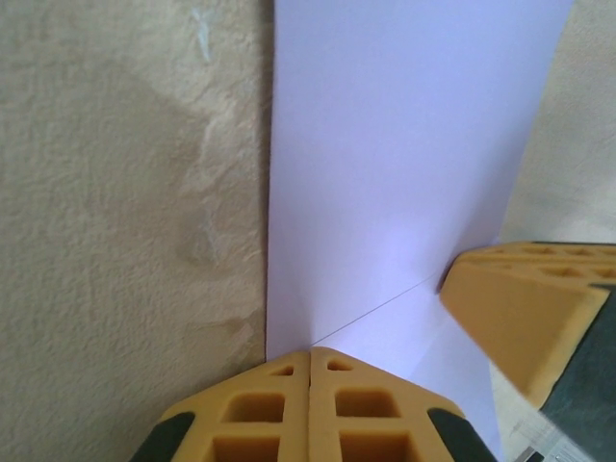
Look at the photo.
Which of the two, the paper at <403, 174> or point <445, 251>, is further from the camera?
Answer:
point <445, 251>
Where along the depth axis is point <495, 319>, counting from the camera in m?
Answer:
0.105
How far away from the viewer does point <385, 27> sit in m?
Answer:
0.068
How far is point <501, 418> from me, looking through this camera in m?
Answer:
0.269
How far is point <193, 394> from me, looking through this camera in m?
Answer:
0.075
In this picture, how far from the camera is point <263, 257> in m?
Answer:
0.072
